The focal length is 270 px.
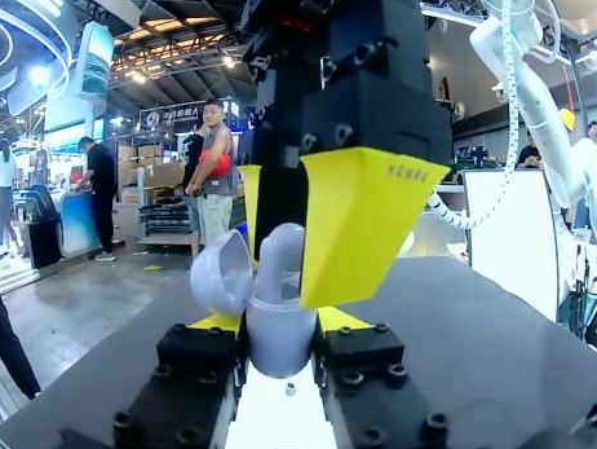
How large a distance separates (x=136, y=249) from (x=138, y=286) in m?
1.354

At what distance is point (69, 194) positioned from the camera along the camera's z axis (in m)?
2.053

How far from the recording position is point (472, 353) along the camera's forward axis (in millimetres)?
263

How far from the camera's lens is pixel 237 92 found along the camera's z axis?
5.535 metres

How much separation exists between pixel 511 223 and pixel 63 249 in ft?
12.069

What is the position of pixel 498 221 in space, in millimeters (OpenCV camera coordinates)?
(1199, 15, 1311)

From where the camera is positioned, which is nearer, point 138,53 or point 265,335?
point 265,335

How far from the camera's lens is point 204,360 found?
0.064 m

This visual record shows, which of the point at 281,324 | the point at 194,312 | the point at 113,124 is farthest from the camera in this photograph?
the point at 113,124

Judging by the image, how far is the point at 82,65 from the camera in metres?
1.951

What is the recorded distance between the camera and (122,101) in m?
4.723

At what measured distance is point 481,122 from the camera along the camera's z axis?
390.8cm

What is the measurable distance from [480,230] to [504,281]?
36.6cm

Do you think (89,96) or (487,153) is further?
(487,153)

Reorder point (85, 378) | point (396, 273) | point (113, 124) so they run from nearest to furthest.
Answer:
point (85, 378)
point (396, 273)
point (113, 124)

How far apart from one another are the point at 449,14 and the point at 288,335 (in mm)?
4124

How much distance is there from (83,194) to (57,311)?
4.912 ft

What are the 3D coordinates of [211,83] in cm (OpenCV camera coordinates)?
(-194.9, -316.6, 532.6)

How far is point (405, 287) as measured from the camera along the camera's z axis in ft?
1.623

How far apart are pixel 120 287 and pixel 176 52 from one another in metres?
4.941

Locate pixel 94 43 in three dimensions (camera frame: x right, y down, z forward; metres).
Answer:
(-2.412, -2.113, 2.004)

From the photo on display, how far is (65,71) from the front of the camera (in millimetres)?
2282

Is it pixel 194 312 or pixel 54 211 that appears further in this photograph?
pixel 54 211
